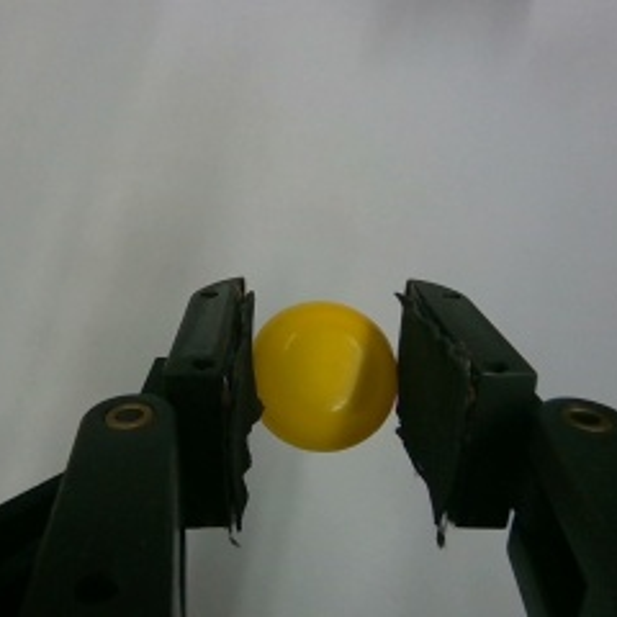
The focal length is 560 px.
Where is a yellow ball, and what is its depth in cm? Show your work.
Location: (322, 353)
Endpoints: (325, 304), (325, 451)
Apparent span = 451 - 304 = 147 px
Real span ≈ 2.4 cm
Distance = focal length * real span / apparent span = 560 * 2.4 / 147 = 9.1 cm
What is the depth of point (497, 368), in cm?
7.1
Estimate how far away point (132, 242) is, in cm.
22.3
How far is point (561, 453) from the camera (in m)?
0.062
